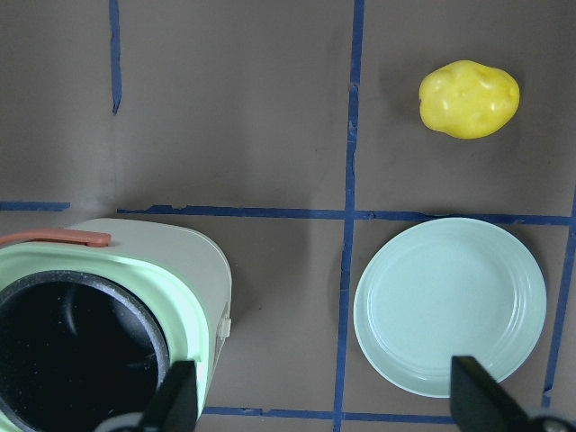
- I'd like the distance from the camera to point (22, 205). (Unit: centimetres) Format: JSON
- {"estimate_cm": 45.0}
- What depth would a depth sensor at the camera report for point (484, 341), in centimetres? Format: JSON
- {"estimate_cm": 45.5}
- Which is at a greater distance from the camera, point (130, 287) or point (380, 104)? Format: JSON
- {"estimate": "point (380, 104)"}
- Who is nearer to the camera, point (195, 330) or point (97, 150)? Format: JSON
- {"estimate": "point (195, 330)"}
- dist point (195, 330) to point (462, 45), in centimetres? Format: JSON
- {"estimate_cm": 35.9}
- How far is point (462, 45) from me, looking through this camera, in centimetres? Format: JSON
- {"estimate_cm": 40.7}
